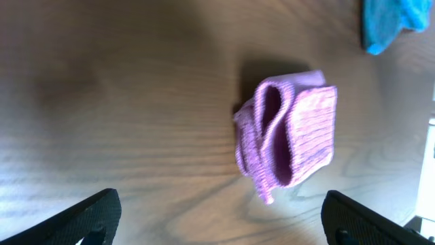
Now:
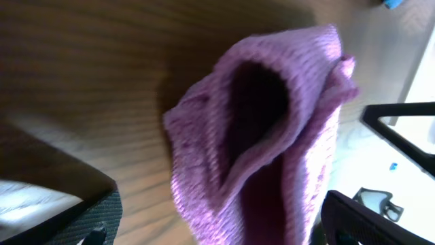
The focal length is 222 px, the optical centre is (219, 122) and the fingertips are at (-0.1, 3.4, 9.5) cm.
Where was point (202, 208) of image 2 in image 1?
[254, 154]
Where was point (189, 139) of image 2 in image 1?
[246, 121]
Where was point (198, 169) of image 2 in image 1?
[251, 133]
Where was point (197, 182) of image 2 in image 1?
[251, 140]
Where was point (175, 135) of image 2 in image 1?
[239, 121]
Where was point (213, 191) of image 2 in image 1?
[258, 142]
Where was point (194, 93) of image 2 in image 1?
[247, 104]
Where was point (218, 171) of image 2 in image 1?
[260, 131]
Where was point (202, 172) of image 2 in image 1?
[253, 134]
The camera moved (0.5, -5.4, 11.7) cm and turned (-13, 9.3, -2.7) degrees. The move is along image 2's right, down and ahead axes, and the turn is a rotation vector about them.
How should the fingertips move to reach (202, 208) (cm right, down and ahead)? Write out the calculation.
In image 1: (254, 154)
Lens distortion: small
Corrected for the turn = (254, 154) rotated by (13, -9.3, 2.7) degrees = (217, 104)
Disparity in y = 104 - 208 = -104 px
Pixels from centre = 104 - 122 = -18 px
Depth = (focal length · move down - pixels from centre · move ahead) / disparity = (222 · (-5.4) - (-18) · 11.7) / (-104) = (-1198.8 - (-210.6)) / (-104) = -988.2 / (-104) = 9.5 cm
Right of the camera = (x - centre x) · depth / focal length = (202 - 219) · 9.5 / 222 = -0.7 cm
Down from the camera = (y - centre y) · depth / focal length = (208 - 122) · 9.5 / 222 = 3.7 cm
From the fingertips = (right, down, depth) - fingertips = (-0.7, 3.7, 9.5) - (-0.1, 3.4, 9.5) = (-0.6, 0.3, 0.0) cm
Would closing now pinch that exact spot? yes
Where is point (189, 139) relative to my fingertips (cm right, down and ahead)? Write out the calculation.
In image 1: (246, 121)
Lens distortion: small
Corrected for the turn = (246, 121) rotated by (13, -9.3, 2.7) degrees = (211, 70)
Disparity in y = 70 - 139 = -69 px
Pixels from centre = 70 - 122 = -52 px
Depth = (focal length · move down - pixels from centre · move ahead) / disparity = (222 · (-5.4) - (-52) · 11.7) / (-69) = (-1198.8 - (-608.4)) / (-69) = -590.4 / (-69) = 8.6 cm
Right of the camera = (x - centre x) · depth / focal length = (189 - 219) · 8.6 / 222 = -1.2 cm
Down from the camera = (y - centre y) · depth / focal length = (139 - 122) · 8.6 / 222 = 0.7 cm
From the fingertips = (right, down, depth) - fingertips = (-1.2, 0.7, 8.6) - (-0.1, 3.4, 9.5) = (-1.1, -2.7, -0.9) cm
Would closing now pinch that exact spot? no
